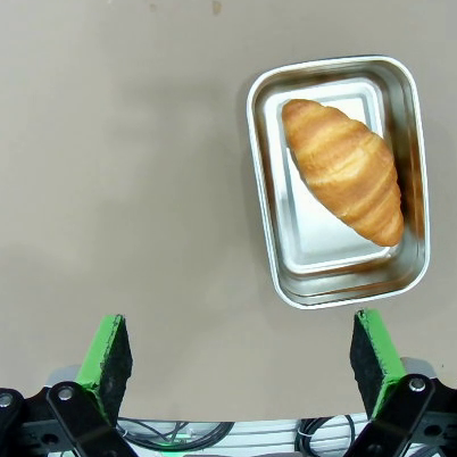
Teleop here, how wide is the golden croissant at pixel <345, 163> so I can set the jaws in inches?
2.7
